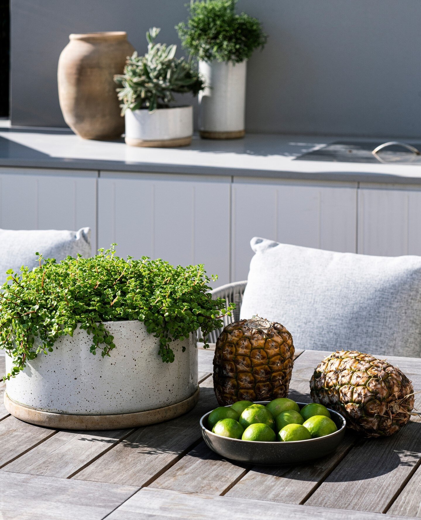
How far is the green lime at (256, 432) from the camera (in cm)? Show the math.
Edge pixels: (241, 435), (276, 436)
Physical size: about 5.2 cm
Size in pixels = sqrt((276 - 241)^2 + (436 - 435)^2) = 35 px
Focal length: about 1510 px
Distance from the camera = focal length * physical size / size in pixels = 1510 * 5.2 / 35 = 224.3 cm
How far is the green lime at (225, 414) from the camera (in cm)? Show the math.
Edge pixels: (207, 426), (239, 414)
Physical size: about 5.3 cm
Size in pixels = sqrt((239 - 207)^2 + (426 - 414)^2) = 34 px
Distance from the camera = focal length * physical size / size in pixels = 1510 * 5.3 / 34 = 235.4 cm
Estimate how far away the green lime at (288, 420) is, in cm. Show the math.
Edge pixels: (275, 428), (303, 418)
Physical size: about 4.7 cm
Size in pixels = sqrt((303 - 275)^2 + (428 - 418)^2) = 30 px
Distance from the camera = focal length * physical size / size in pixels = 1510 * 4.7 / 30 = 236.6 cm
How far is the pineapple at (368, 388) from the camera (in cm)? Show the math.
Edge pixels: (310, 393), (414, 393)
Physical size: about 16.4 cm
Size in pixels = 414 - 310 = 104 px
Distance from the camera = focal length * physical size / size in pixels = 1510 * 16.4 / 104 = 238.1 cm
